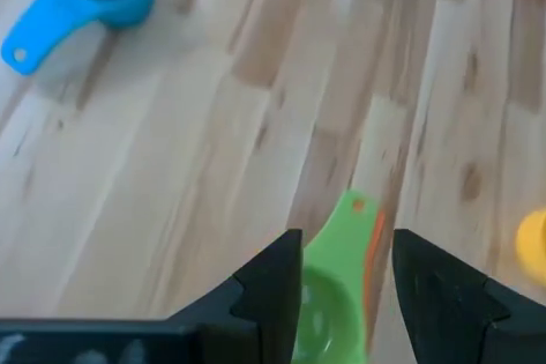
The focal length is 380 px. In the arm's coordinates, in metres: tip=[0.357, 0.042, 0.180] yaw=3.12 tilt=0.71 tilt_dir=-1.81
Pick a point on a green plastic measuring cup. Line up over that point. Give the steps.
Green plastic measuring cup: at (330, 351)
Spot straight below the gripper: (287, 288)
Gap right in the image ≈ 0.027 m
Gap up in the image ≈ -0.042 m
Image right, in the arm's axes = (cos(yaw), sin(yaw)) = (cos(3.12), sin(3.12)) = (-1.000, 0.022)
Image up, in the arm's axes = (-sin(yaw), cos(yaw)) = (-0.022, -1.000)
Move = gap right × image right + gap up × image up = 0.027 × (-1.000, 0.022) + (-0.042) × (-0.022, -1.000) = (-0.026, 0.043) m
New position = tip + move = (0.357, 0.042) + (-0.026, 0.043) = (0.331, 0.085) m
Length of the move = √((-0.026)² + 0.043²) = 0.050 m
Lined up to begin with (within 0.02 m)? 0.050 ≥ 0.02, so no
